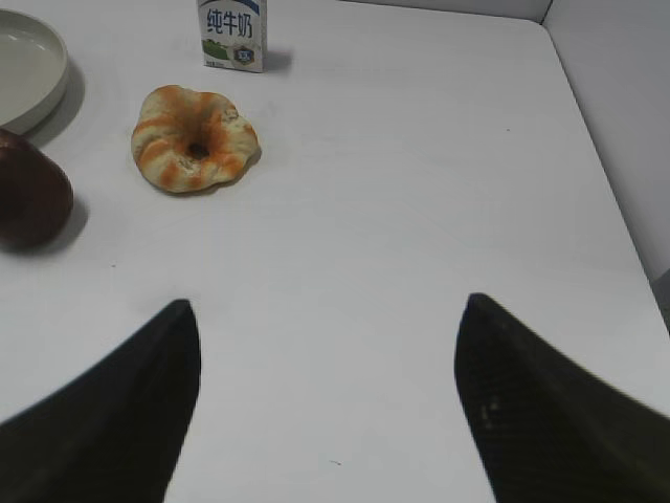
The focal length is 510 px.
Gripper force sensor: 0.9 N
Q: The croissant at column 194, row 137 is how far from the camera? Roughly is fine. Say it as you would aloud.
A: Seventeen inches.
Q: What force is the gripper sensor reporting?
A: 0.9 N
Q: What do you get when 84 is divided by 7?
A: Dividing 84 by 7 gives 12.
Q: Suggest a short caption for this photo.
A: Gripper view of a mostly bare white table
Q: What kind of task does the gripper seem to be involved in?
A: Tabletop pick-and-place
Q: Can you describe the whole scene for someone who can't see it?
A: Two dark gripper fingers reach in from the bottom of the view over a white tabletop. Near the upper left are a golden-brown ring-shaped pastry, a small carton with Chinese writing, a dark reddish-brown rounded object and part of a pale round dish. The rest of the table is largely empty.
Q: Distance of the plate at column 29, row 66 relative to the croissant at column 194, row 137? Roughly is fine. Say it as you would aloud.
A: Eight inches.
